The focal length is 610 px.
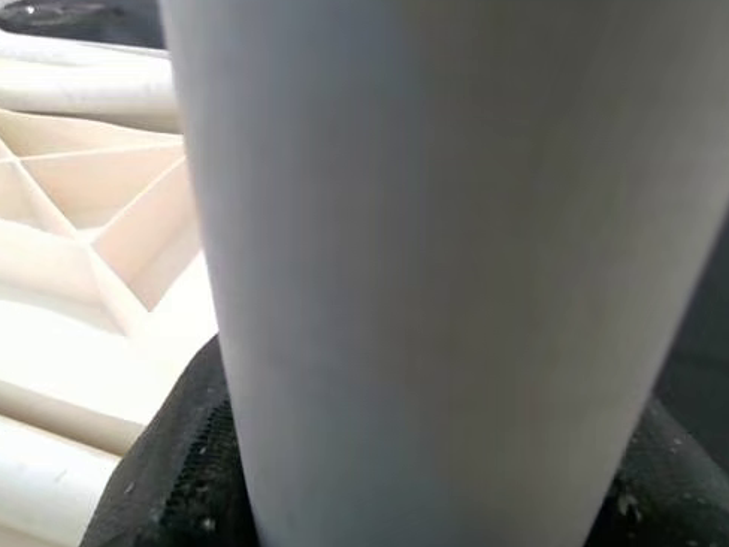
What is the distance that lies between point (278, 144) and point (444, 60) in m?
0.01

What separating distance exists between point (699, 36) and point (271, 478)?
0.05 meters

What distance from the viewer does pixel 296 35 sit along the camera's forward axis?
0.127ft

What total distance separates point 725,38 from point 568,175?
0.01 meters

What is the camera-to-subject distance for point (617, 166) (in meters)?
0.04

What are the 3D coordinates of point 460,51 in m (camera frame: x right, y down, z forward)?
(0.006, -0.014, 0.037)

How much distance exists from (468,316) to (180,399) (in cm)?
3.6

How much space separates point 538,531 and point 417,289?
0.03 meters

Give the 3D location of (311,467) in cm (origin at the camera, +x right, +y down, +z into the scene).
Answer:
(-0.5, 1.7, 5.2)

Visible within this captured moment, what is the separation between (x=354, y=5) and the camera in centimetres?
3.6

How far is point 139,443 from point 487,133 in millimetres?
49

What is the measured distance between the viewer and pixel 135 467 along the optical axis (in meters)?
0.06

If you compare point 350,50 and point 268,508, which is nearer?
point 350,50

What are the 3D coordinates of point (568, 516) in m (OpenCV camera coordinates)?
(0.018, 0.022, 0.056)

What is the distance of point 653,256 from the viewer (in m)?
0.05

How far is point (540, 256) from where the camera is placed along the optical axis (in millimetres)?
45

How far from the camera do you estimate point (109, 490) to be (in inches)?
2.39

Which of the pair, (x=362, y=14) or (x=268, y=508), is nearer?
(x=362, y=14)

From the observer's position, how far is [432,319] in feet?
0.16

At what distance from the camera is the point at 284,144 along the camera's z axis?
0.142 ft

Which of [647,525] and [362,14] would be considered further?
[647,525]
